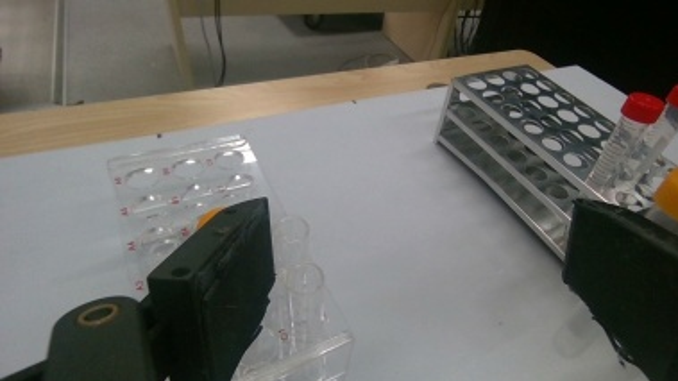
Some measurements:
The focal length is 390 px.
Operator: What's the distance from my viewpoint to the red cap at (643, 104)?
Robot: 23.1 cm.
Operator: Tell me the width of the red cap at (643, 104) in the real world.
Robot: 2.0 cm.
